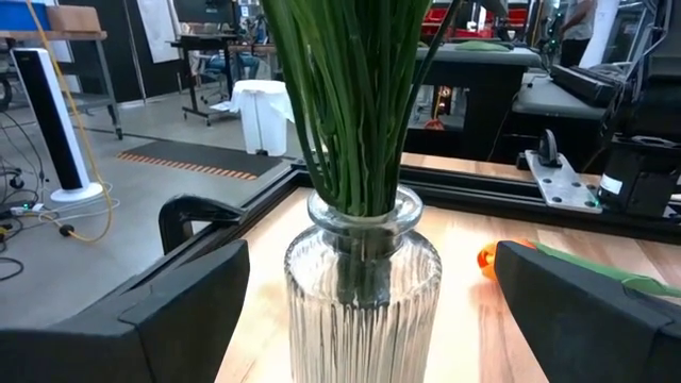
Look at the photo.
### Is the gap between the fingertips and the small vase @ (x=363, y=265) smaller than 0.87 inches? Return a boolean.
True

